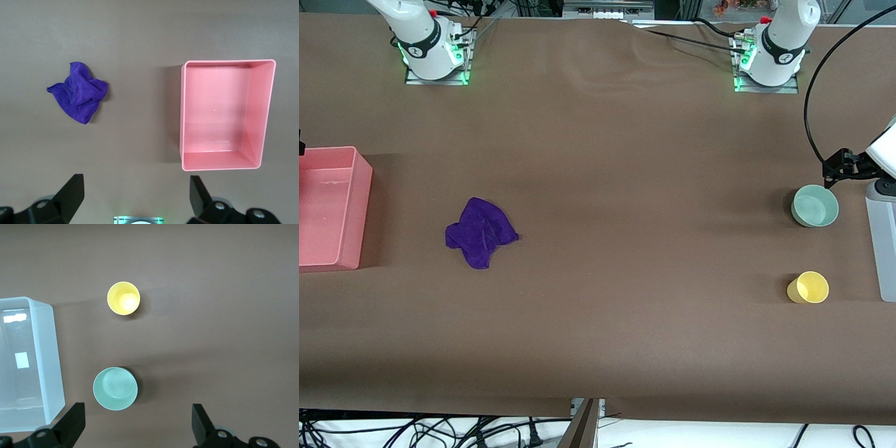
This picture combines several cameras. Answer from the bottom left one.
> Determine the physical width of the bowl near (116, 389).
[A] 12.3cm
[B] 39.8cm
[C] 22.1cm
A
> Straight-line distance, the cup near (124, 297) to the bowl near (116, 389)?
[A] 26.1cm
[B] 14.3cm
A
